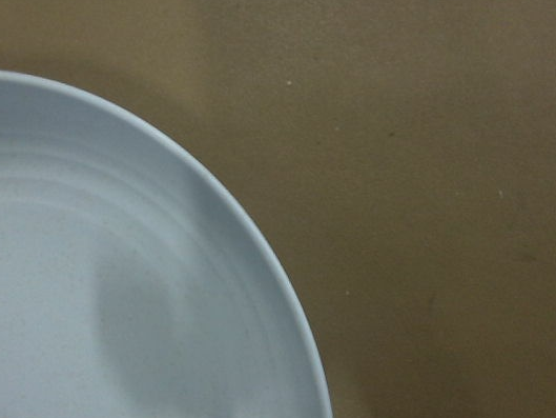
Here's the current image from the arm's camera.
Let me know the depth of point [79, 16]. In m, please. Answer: 0.171
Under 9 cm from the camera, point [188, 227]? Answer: nope
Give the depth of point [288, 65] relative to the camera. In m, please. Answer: 0.164
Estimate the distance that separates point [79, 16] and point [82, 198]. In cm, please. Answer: 6.6
